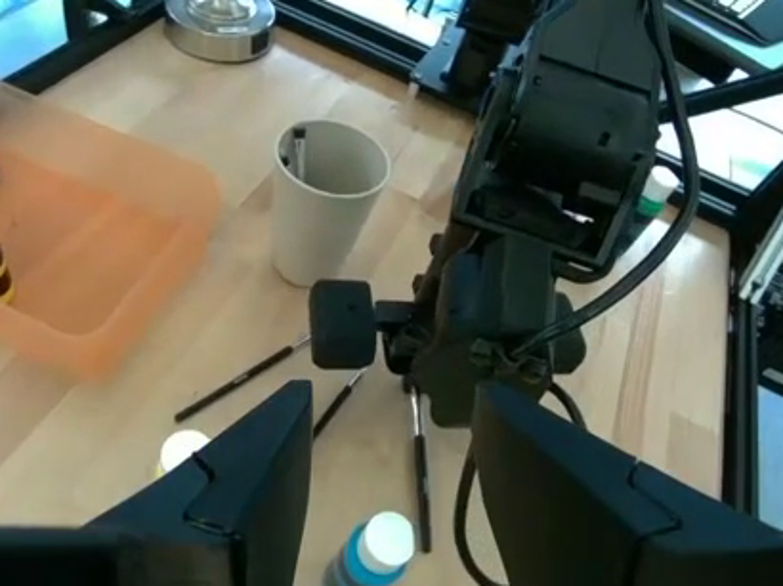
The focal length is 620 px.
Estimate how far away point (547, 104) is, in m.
0.275
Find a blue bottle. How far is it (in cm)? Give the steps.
Position in the image: (369, 564)
Opposite edges: (343, 544), (394, 581)
Apparent size = √((394 - 343)² + (581 - 544)²) = 63 px
True size ≈ 3.2 cm
Depth = focal length × true size / apparent size = 620 × 3.2 / 63 = 31.5 cm
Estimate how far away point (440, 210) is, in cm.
62.8
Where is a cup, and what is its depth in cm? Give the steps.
Position in the image: (325, 197)
Opposite edges: (274, 200), (371, 206)
Apparent size = √((371 - 274)² + (206 - 200)²) = 97 px
True size ≈ 7.2 cm
Depth = focal length × true size / apparent size = 620 × 7.2 / 97 = 46.0 cm
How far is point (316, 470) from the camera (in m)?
0.432
